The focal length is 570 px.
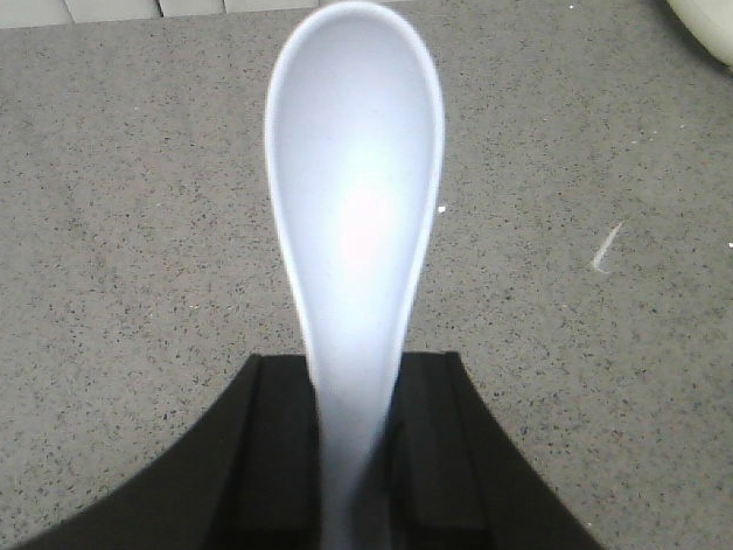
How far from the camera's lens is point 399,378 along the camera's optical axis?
0.347 feet

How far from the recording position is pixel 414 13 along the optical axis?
0.564 metres

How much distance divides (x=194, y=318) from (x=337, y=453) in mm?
308

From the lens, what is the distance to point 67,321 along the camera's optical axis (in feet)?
1.257

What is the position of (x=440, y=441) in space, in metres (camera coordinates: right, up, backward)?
(0.011, -0.025, -0.090)

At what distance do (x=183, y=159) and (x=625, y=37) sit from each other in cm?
42.7

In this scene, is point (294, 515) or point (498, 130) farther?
point (498, 130)

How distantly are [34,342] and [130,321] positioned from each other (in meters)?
0.060

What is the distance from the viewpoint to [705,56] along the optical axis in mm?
539

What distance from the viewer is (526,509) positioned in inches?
2.94

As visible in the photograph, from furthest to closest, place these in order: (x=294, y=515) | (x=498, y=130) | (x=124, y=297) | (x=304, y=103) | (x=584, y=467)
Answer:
(x=498, y=130), (x=124, y=297), (x=584, y=467), (x=304, y=103), (x=294, y=515)

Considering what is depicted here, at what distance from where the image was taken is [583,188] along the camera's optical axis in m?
0.456

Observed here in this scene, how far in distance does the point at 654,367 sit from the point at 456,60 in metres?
0.315

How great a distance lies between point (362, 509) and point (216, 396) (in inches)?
10.97

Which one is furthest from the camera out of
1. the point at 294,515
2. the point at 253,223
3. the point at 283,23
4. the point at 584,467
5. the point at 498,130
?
the point at 283,23

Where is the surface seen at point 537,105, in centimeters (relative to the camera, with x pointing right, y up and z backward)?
(14.9, 14.8, -50.3)

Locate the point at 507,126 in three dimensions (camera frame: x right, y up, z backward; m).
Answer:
(0.120, 0.126, -0.489)

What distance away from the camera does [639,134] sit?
487mm

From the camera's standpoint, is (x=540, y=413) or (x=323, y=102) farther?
(x=540, y=413)

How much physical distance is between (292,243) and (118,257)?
0.349 metres

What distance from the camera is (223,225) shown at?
427 mm

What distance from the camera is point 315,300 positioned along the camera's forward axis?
0.348 ft
